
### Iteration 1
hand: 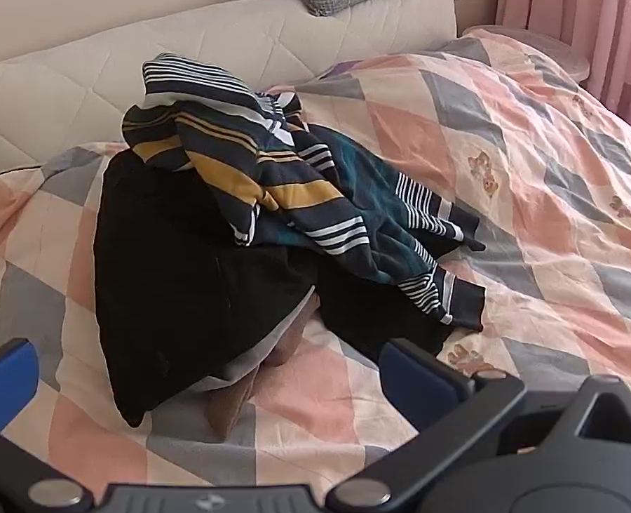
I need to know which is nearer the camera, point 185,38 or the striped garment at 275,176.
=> The striped garment at 275,176
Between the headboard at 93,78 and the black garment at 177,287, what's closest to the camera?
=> The black garment
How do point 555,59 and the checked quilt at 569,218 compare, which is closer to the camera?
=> The checked quilt at 569,218
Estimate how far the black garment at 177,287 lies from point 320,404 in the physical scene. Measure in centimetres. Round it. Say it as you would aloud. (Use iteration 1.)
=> Twenty-one centimetres
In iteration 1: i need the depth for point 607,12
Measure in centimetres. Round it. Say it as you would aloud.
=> One hundred forty-two centimetres

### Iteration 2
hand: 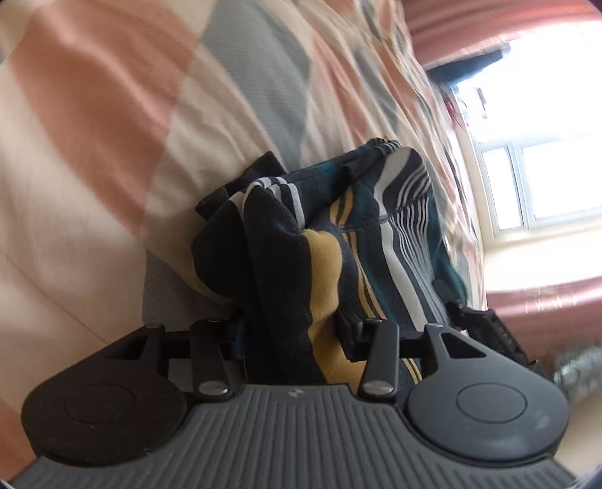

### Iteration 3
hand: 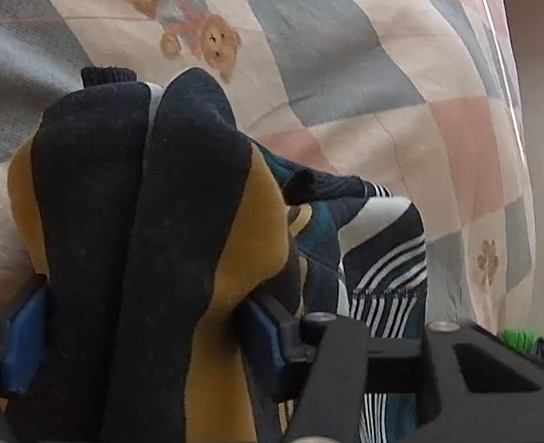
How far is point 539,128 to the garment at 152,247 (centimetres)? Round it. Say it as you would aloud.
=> One hundred ninety-six centimetres
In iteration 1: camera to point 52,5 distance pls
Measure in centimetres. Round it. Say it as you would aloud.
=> Eighty-seven centimetres
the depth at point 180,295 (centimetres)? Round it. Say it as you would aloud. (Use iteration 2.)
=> Thirteen centimetres
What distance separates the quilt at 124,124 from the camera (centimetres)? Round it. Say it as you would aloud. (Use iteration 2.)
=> Eleven centimetres
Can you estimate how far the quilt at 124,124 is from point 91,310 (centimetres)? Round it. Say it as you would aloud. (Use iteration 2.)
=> Nine centimetres
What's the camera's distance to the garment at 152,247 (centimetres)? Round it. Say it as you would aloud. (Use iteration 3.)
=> Twelve centimetres
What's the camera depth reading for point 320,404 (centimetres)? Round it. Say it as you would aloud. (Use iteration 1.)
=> Fifty-nine centimetres
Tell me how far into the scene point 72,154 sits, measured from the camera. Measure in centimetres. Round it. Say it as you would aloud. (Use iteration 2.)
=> Nine centimetres
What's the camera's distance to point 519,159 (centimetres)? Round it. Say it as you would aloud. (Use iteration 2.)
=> One hundred sixty-three centimetres
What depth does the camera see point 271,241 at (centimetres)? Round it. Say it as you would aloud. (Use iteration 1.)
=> Sixty centimetres
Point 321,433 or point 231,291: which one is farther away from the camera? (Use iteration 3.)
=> Point 231,291
